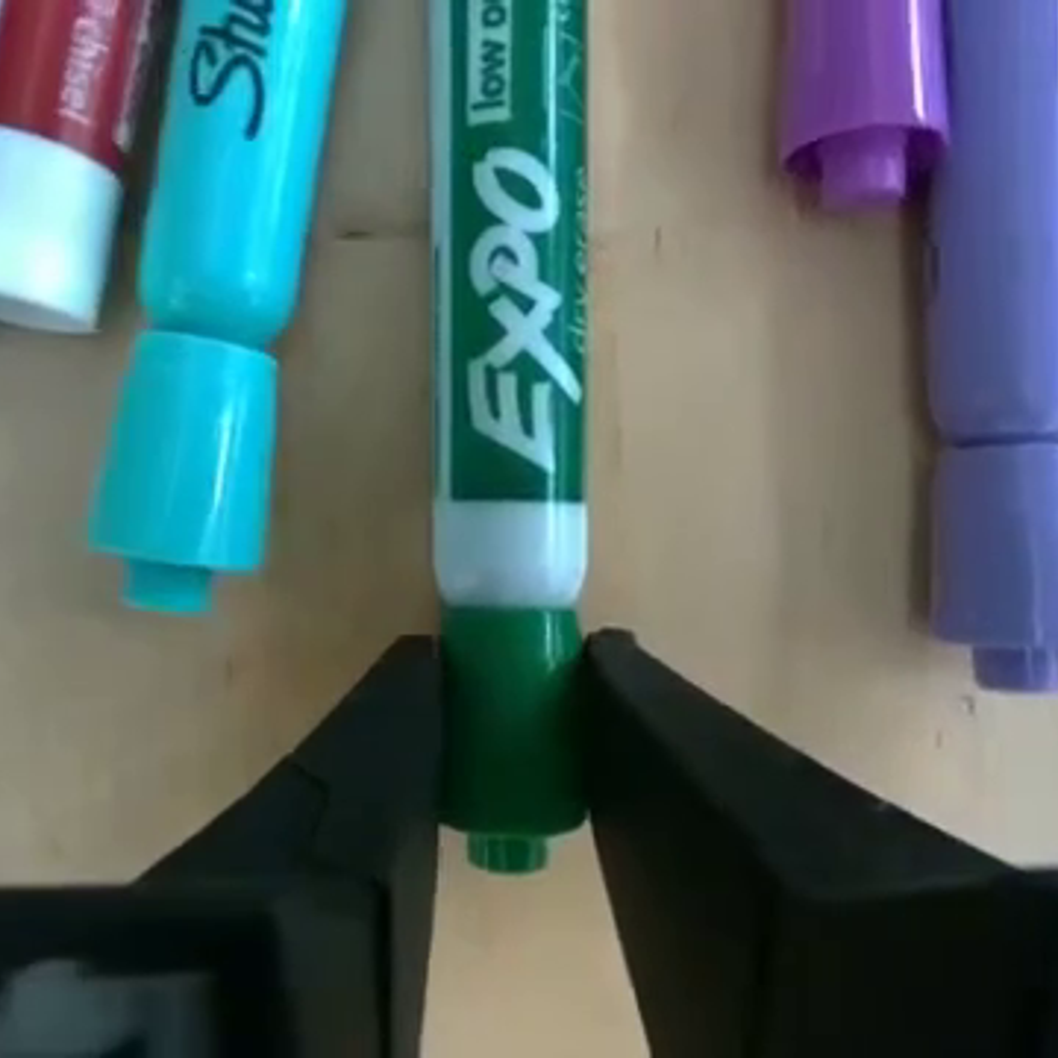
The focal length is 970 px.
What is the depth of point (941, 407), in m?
0.110
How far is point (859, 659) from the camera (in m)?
0.114
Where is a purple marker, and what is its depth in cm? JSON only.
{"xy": [1015, 327], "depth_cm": 10.5}
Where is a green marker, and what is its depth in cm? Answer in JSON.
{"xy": [506, 442], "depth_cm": 9.6}
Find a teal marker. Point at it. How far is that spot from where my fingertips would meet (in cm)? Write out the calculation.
Where the fingertips would meet: pixel (531, 693), depth ≈ 10.9 cm
Teal marker: pixel (210, 280), depth ≈ 9.9 cm
Forward = object depth - fingertip depth = 9.9 - 10.9 = -1.0 cm
Right of the fingertips ≈ -3.4 cm
Down from the fingertips ≈ -4.4 cm
Distance = √(forward² + right² + down²) = √((-1.0)² + (-3.4)² + (-4.4)²) = 5.6 cm
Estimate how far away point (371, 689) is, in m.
0.092
